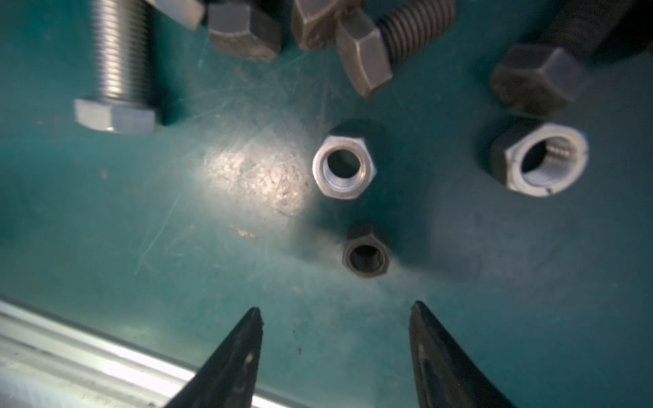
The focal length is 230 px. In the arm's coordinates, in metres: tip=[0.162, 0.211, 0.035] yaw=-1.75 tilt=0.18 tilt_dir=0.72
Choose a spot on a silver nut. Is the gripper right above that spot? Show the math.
Silver nut: at (344, 165)
Where the gripper would land: (333, 281)
Gap right in the picture ≈ 0.004 m
Gap up in the picture ≈ 0.059 m
Picture right, in the arm's axes = (cos(yaw), sin(yaw)) = (cos(-1.75), sin(-1.75)) = (-0.178, -0.984)
Picture up, in the arm's axes = (-sin(yaw), cos(yaw)) = (0.984, -0.178)
Move = gap right × picture right + gap up × picture up = 0.004 × (-0.178, -0.984) + 0.059 × (0.984, -0.178) = (0.057, -0.014) m
Target = tip + move = (0.162, 0.211) + (0.057, -0.014) = (0.219, 0.197) m
Distance to move = √(0.057² + (-0.014)²) = 0.059 m
Lined up (within 0.02 m)? 0.059 ≥ 0.02, so no
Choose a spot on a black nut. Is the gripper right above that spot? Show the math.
Black nut: at (366, 255)
Where the gripper would land: (333, 281)
Gap right in the picture ≈ 0.015 m
Gap up in the picture ≈ 0.021 m
Picture right, in the arm's axes = (cos(yaw), sin(yaw)) = (cos(-1.75), sin(-1.75)) = (-0.178, -0.984)
Picture up, in the arm's axes = (-sin(yaw), cos(yaw)) = (0.984, -0.178)
Move = gap right × picture right + gap up × picture up = 0.015 × (-0.178, -0.984) + 0.021 × (0.984, -0.178) = (0.018, -0.018) m
Target = tip + move = (0.162, 0.211) + (0.018, -0.018) = (0.180, 0.193) m
Distance to move = √(0.018² + (-0.018)²) = 0.025 m
Lined up (within 0.02 m)? 0.025 ≥ 0.02, so no
